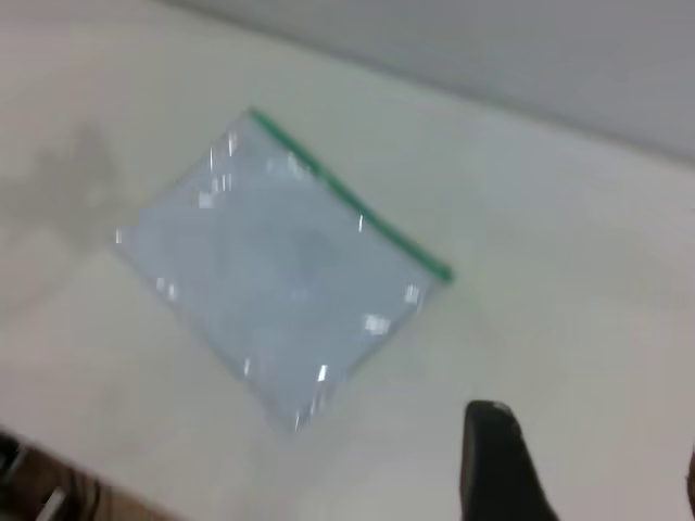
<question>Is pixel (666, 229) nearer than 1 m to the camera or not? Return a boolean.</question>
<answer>true</answer>
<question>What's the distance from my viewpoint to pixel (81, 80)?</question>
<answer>73.6 cm</answer>
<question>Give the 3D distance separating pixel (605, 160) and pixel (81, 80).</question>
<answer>55.7 cm</answer>
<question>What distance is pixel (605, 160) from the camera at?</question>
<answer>63.5 cm</answer>
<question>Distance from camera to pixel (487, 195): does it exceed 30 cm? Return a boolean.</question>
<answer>true</answer>
